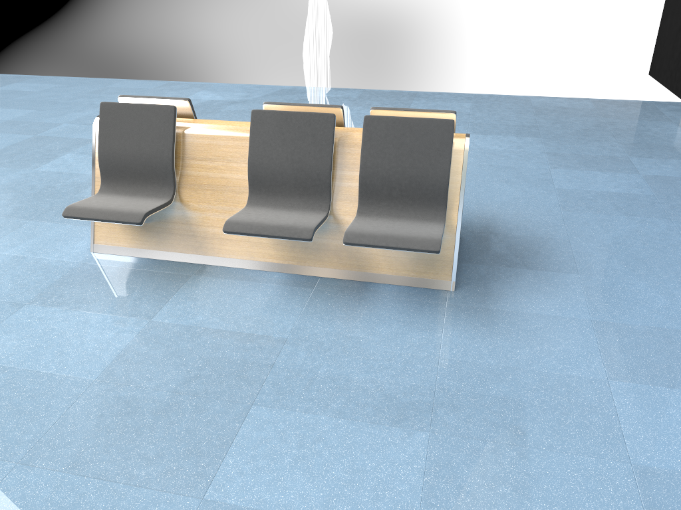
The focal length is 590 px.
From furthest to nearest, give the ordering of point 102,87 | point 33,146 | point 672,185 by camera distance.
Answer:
1. point 102,87
2. point 33,146
3. point 672,185

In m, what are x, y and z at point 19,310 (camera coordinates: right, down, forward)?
(-1.70, 0.29, 3.13)

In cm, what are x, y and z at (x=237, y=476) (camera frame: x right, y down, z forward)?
(-37, 80, 213)

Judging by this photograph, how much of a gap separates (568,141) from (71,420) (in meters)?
5.22

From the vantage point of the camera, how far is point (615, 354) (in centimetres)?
276

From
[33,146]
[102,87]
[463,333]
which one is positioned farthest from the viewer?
[102,87]

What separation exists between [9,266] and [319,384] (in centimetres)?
221

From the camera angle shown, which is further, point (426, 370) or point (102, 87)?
point (102, 87)

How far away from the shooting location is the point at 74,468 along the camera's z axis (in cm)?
216

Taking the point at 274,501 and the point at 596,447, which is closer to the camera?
the point at 274,501

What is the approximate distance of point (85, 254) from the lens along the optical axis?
3715mm

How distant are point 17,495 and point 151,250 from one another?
182 centimetres

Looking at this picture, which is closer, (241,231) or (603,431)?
(603,431)

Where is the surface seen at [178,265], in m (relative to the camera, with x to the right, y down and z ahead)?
(-0.98, 0.06, 3.58)

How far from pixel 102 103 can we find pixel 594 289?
121 inches

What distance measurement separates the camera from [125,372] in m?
2.66

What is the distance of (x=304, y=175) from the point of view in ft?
10.9

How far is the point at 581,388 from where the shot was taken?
255 cm

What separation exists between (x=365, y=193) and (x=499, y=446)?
157 cm

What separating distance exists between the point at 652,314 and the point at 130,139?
10.1ft

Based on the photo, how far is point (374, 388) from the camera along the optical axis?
255 centimetres

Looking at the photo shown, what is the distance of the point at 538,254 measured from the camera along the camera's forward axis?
3.69 m

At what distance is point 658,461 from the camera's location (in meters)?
2.18
